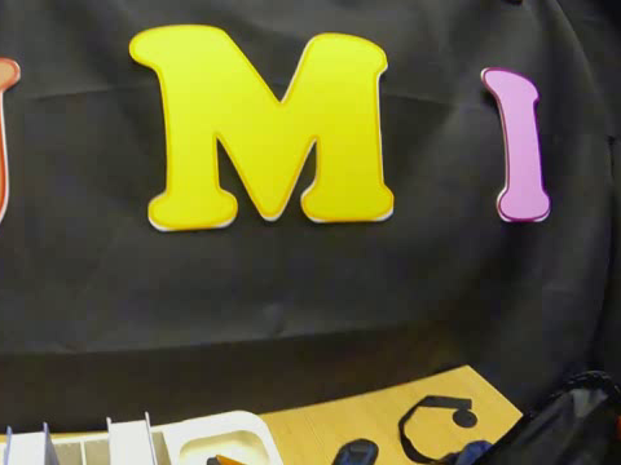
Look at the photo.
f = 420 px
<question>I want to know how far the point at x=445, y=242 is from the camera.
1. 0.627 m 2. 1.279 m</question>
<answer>1</answer>
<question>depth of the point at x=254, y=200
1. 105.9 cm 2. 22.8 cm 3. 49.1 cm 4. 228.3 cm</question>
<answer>3</answer>
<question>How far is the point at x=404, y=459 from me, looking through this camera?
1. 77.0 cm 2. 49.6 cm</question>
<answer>2</answer>
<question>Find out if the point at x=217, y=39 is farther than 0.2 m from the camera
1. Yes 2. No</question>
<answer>1</answer>
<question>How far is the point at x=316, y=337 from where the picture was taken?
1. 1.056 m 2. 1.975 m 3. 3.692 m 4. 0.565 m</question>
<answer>4</answer>
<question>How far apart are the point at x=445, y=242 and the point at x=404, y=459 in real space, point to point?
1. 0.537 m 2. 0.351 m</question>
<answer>2</answer>
